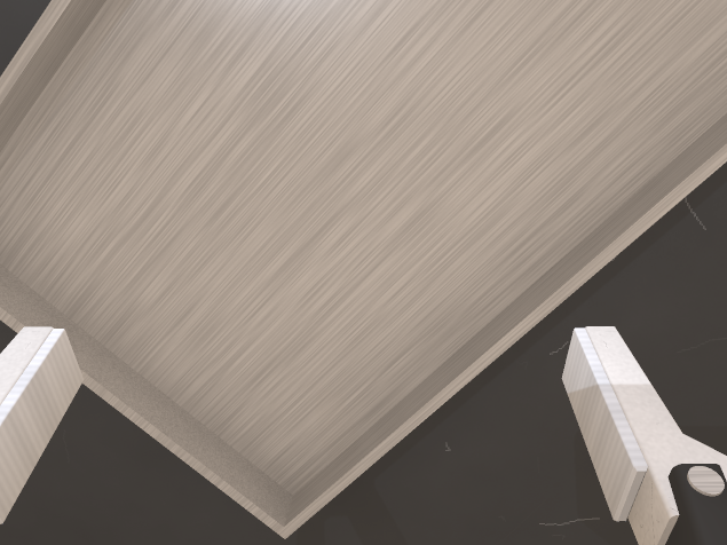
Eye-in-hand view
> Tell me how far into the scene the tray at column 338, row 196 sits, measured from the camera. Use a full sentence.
The camera sees the tray at column 338, row 196 at a depth of 0.233 m.
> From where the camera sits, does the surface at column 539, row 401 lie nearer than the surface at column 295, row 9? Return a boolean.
False
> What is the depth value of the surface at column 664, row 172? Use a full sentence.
From where the picture was taken, the surface at column 664, row 172 is about 0.216 m away.
